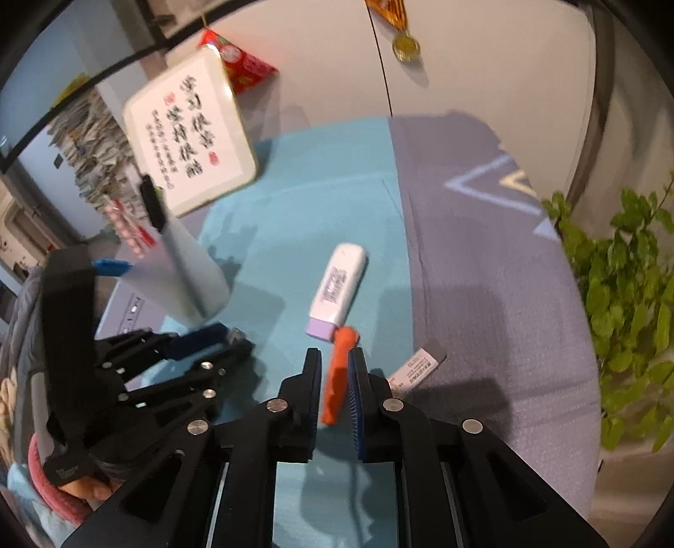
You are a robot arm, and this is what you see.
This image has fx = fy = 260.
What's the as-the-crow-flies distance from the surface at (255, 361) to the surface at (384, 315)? Around 10.5 centimeters.
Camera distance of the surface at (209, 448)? Around 6.0 centimeters.
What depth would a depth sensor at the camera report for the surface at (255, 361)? Around 18.9 centimeters.
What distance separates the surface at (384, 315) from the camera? Around 18.4 centimeters.
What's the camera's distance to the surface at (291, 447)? Around 6.8 centimeters.
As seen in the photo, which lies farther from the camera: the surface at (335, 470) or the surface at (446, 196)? The surface at (446, 196).
